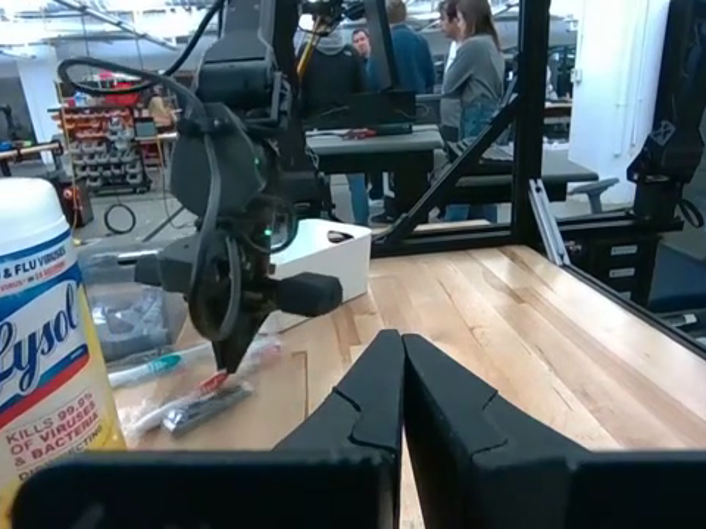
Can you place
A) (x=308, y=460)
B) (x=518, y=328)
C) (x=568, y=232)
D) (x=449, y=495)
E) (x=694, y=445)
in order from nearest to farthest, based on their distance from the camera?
(x=308, y=460) < (x=449, y=495) < (x=694, y=445) < (x=518, y=328) < (x=568, y=232)

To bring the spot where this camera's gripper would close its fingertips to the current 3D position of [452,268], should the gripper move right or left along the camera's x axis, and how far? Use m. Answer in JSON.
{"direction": "right", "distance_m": 0.132}

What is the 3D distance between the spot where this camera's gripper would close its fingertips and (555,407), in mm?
334

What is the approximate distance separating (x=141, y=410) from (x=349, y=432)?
15.85 inches

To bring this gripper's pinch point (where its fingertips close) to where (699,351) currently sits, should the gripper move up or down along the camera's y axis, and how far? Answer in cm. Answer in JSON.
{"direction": "down", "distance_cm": 6.4}

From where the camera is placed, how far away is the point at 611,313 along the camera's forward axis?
20.90 inches

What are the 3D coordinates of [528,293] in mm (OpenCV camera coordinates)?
(219, 36, 592)

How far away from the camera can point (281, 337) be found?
525mm

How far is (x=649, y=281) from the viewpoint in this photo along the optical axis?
83.4cm

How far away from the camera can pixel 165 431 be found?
38.3 centimetres

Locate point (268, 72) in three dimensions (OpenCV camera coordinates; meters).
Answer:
(-0.063, -0.142, 0.354)

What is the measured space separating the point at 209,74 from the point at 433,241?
1.573 ft

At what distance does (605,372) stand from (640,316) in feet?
0.431

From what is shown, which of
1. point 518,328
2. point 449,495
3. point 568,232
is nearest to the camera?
point 449,495

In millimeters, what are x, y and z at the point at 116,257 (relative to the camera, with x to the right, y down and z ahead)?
(-242, -7, 488)

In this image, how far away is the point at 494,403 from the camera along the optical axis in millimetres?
71

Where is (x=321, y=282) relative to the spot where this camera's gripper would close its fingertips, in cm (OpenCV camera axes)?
(-3.7, -0.5, 28.9)

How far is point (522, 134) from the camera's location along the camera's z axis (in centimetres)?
73.4

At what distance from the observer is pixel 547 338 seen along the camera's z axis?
0.492 meters

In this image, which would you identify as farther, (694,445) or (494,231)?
(494,231)

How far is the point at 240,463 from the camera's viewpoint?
3.5cm

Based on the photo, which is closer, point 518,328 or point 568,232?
point 518,328

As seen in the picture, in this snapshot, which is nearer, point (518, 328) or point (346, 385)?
point (346, 385)

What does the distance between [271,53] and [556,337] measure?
0.383 m

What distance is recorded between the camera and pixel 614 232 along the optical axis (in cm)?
78.6

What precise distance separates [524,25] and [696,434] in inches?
21.40

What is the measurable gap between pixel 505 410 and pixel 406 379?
0.069ft
